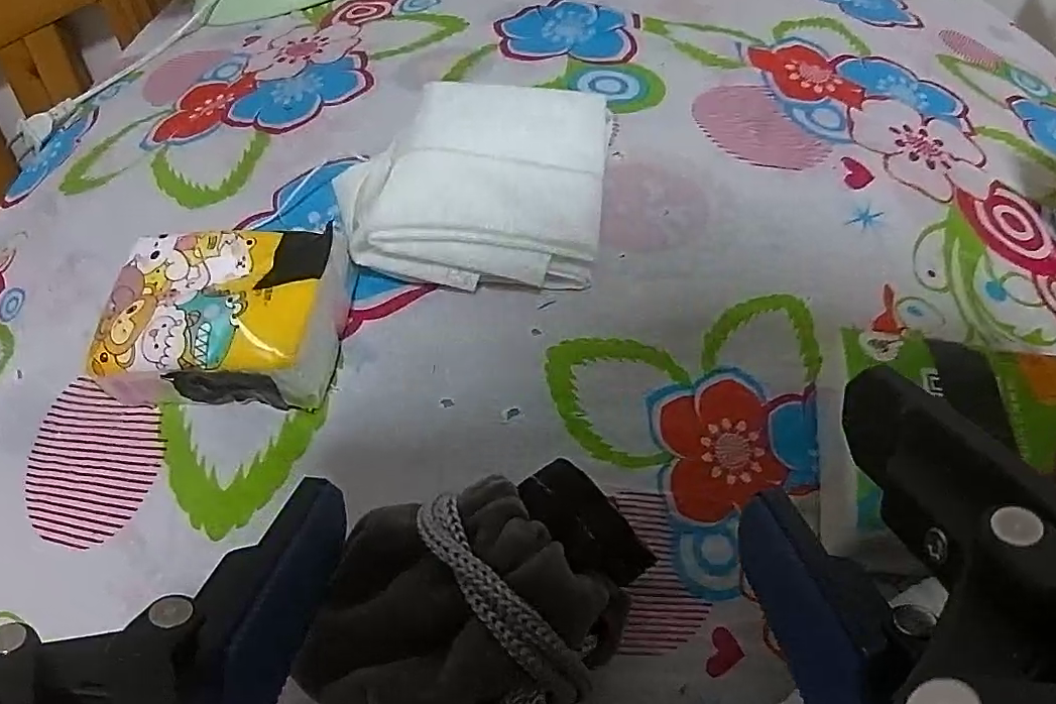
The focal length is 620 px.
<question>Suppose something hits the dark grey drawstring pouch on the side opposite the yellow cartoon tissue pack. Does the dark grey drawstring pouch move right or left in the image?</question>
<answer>left</answer>
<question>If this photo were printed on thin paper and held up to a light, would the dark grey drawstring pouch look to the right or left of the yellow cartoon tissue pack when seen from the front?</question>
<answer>right</answer>
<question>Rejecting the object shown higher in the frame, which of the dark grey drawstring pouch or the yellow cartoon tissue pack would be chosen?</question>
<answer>the dark grey drawstring pouch</answer>
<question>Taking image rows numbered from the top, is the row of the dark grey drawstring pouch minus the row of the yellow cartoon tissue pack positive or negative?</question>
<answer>positive</answer>
